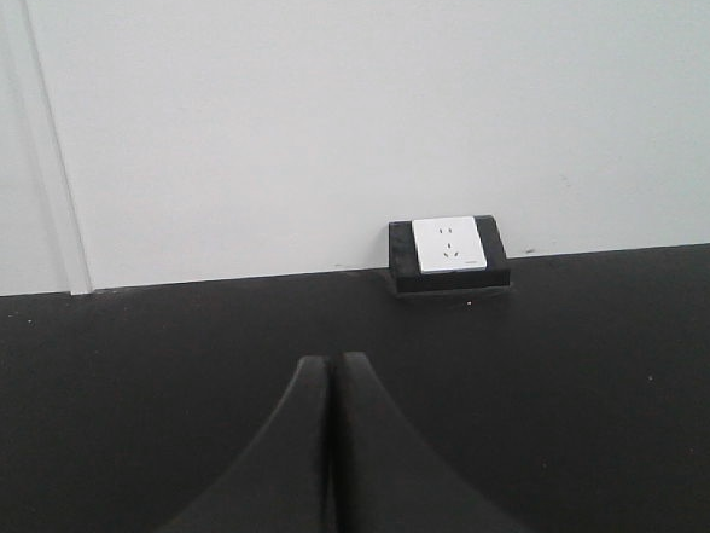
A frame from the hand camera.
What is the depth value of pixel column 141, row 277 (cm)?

82.3 cm.

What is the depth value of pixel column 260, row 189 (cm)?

78.7 cm.

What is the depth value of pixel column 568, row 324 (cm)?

67.1 cm.

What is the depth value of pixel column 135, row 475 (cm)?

47.9 cm.

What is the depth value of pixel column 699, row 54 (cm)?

76.0 cm.

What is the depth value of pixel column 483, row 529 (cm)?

6.3 cm.

